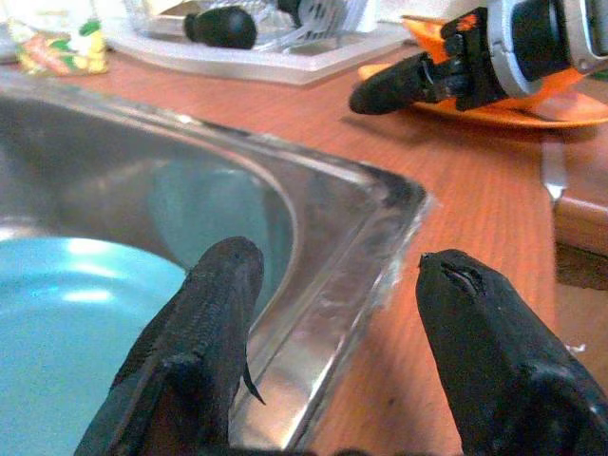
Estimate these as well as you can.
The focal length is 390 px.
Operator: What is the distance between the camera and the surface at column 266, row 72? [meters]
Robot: 0.383 m.
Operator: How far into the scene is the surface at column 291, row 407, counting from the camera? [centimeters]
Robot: 10.7 cm.
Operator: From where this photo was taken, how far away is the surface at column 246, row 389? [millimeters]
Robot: 111 mm.
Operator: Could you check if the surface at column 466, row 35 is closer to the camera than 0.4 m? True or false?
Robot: True.
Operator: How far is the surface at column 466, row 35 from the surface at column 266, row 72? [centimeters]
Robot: 20.8 cm.
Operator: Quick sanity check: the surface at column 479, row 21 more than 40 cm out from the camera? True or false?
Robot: False.
